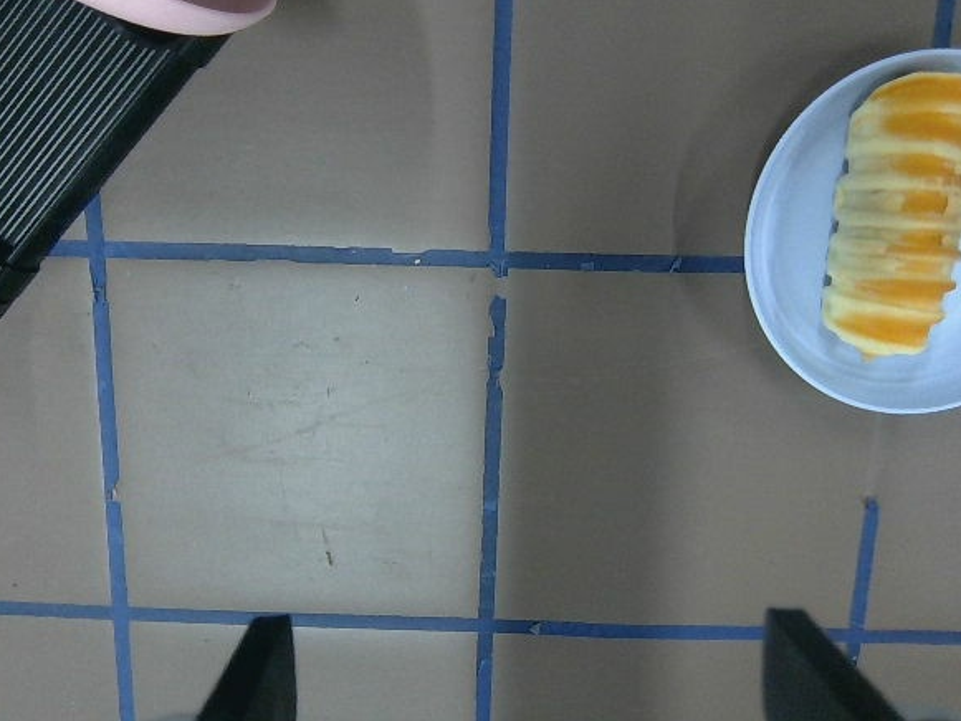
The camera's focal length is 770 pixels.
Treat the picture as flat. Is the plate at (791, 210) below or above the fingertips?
Above.
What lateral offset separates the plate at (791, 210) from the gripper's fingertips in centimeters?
17.3cm to the right.
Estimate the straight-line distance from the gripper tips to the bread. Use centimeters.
34.9cm.
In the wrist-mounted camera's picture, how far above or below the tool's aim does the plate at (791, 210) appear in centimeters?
10.8cm up.
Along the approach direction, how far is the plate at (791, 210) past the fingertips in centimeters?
29.2cm.
